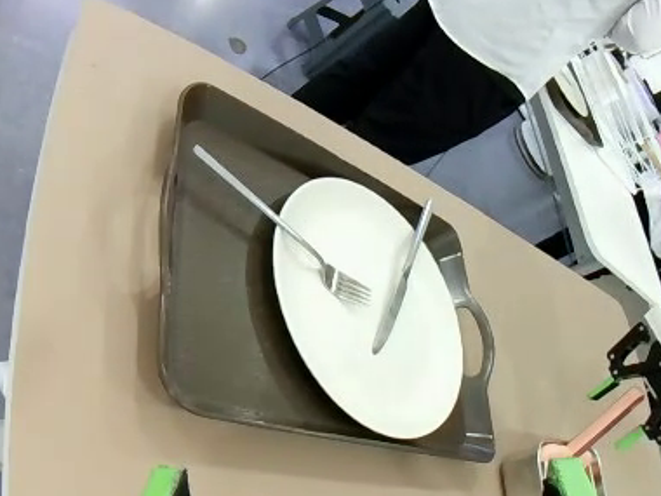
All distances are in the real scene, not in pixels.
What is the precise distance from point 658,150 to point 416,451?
1.915 meters

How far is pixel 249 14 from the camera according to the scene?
7.179 feet

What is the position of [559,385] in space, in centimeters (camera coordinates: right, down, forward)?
(32.7, 19.3, 84.8)

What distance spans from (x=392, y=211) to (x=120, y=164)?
0.300 meters

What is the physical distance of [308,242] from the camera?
55.6cm

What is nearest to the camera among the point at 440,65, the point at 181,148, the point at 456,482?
the point at 181,148

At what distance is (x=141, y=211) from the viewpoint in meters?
0.455

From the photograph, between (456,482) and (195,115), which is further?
(456,482)

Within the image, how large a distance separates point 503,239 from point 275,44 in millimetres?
1580

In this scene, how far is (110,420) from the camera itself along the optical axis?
1.209 ft

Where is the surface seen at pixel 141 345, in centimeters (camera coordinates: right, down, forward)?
(-12.7, 6.4, 40.8)

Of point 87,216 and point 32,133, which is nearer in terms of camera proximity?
point 87,216

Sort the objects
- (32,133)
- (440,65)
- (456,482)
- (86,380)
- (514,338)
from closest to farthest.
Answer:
(86,380), (456,482), (514,338), (440,65), (32,133)

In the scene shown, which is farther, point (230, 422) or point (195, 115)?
point (195, 115)

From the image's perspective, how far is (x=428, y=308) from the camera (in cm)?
64.0

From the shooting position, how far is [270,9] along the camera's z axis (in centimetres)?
231.0

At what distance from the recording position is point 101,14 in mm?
505

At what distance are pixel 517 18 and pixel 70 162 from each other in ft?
2.949

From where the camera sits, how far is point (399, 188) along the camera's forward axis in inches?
28.88

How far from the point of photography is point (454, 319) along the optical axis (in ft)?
2.166

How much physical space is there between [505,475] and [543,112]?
43.02 inches

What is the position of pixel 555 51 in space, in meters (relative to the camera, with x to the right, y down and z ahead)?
(0.416, -0.375, 1.097)

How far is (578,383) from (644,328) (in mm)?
298
